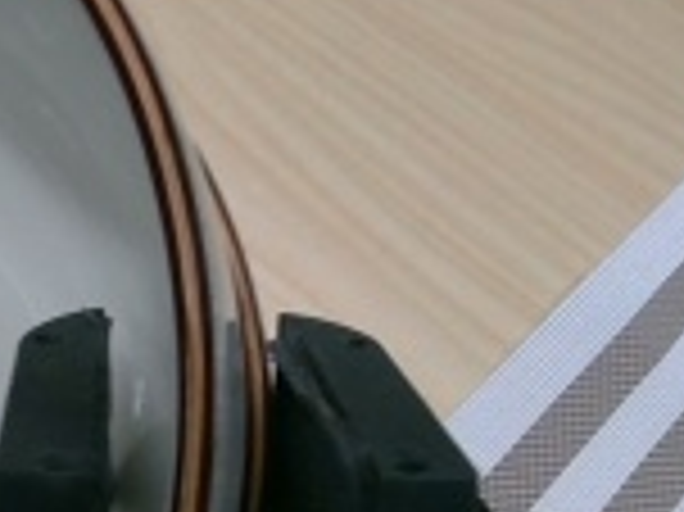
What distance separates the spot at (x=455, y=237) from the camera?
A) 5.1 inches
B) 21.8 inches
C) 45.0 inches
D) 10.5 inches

D) 10.5 inches

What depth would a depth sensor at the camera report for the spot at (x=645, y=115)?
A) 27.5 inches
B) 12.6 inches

B) 12.6 inches

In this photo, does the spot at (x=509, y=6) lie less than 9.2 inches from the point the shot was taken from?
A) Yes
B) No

B) No

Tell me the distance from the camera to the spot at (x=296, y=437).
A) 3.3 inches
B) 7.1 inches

A) 3.3 inches

